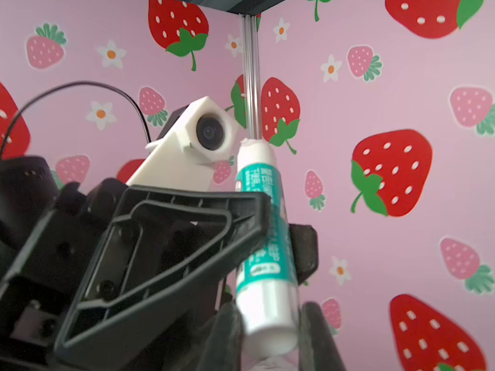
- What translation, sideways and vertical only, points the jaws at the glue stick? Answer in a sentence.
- Depth aside, aligning with the glue stick needs a move of 0.1 cm to the left and 1.6 cm up.
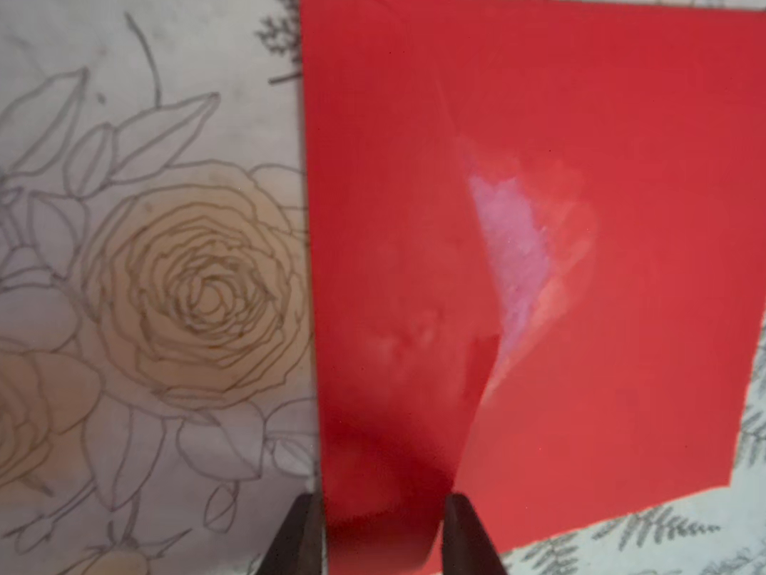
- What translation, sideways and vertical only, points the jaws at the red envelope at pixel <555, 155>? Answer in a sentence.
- Depth aside, aligning with the red envelope at pixel <555, 155> needs a move of 3.0 cm to the right and 6.1 cm up.
